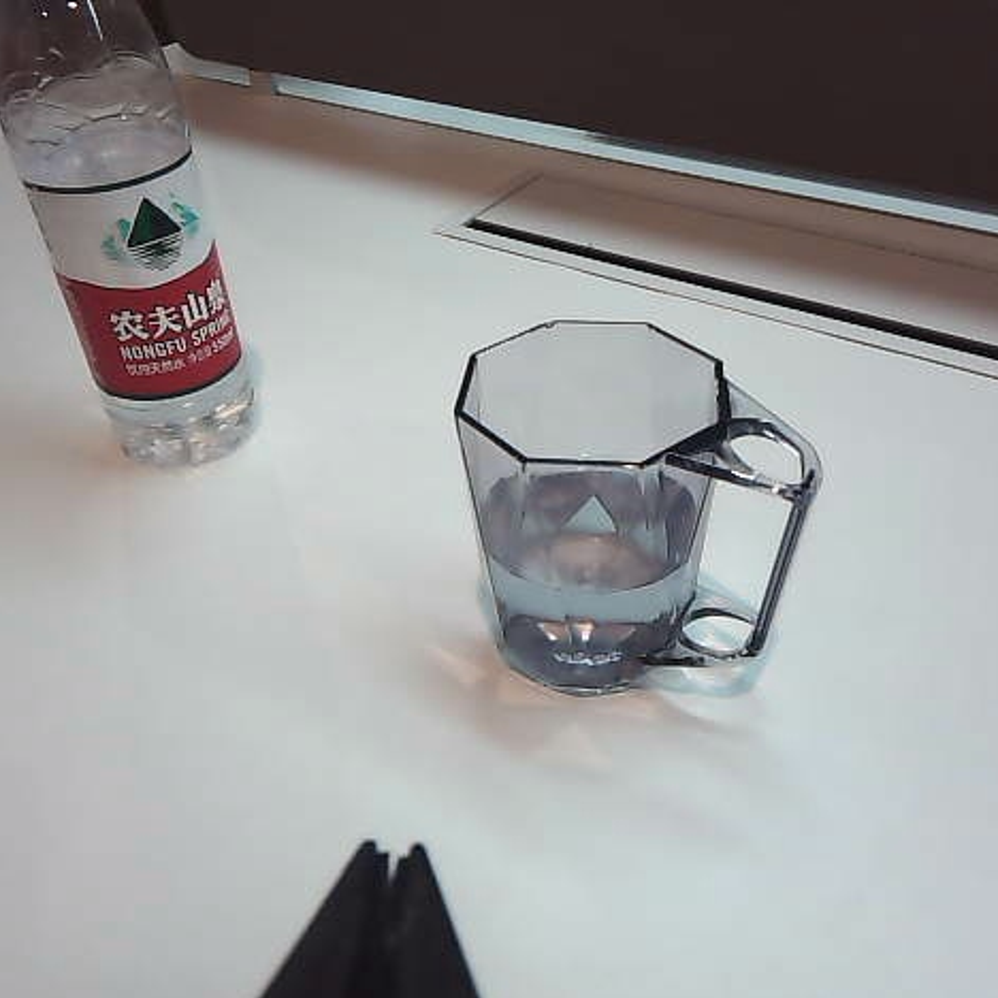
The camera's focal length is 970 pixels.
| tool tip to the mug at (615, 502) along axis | 0.166 m. |
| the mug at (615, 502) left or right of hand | Right. |
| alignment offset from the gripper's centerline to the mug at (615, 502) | 0.040 m to the right / 0.055 m down. |
